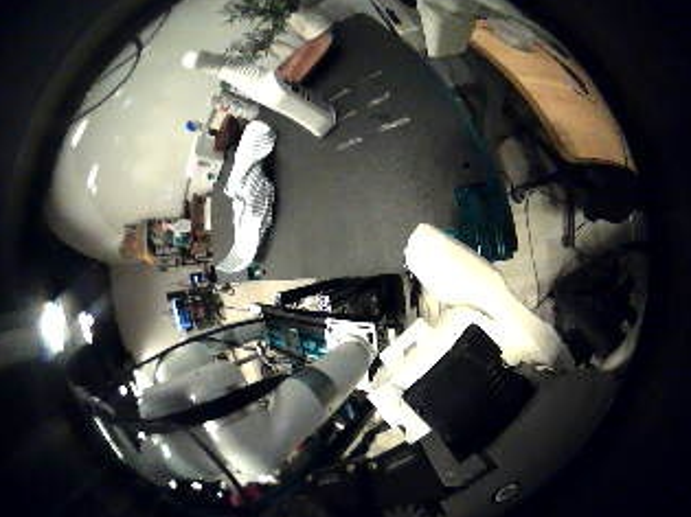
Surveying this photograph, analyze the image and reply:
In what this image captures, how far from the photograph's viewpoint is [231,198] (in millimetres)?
572

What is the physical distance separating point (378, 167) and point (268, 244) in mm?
320

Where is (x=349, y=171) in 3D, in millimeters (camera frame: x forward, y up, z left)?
(247, 140, -7)

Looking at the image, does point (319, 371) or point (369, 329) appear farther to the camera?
point (369, 329)

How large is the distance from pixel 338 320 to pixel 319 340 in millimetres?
123

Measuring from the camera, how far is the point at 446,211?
17.4 cm

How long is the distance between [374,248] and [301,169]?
0.233m

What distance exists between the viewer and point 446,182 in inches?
6.67

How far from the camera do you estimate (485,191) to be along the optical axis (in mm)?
149

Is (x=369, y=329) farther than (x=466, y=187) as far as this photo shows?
Yes

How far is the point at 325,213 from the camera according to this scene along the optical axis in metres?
0.282

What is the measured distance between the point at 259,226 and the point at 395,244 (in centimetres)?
30.7

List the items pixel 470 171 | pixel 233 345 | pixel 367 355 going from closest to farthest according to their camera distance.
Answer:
pixel 470 171 → pixel 367 355 → pixel 233 345

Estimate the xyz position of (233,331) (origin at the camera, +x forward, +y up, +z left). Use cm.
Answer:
(50.2, -27.1, 40.8)

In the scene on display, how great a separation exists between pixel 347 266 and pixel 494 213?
21.7cm

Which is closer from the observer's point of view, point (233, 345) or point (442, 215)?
point (442, 215)

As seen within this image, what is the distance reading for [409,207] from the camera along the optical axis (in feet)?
0.656

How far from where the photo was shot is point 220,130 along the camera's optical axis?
1.674 ft

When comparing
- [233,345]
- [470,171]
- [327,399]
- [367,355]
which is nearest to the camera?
[470,171]

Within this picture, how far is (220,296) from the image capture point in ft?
10.988

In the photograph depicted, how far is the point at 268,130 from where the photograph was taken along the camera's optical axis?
0.346 meters

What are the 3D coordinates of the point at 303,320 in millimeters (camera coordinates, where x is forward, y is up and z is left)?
(462, -185, 122)

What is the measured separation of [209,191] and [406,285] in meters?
1.911
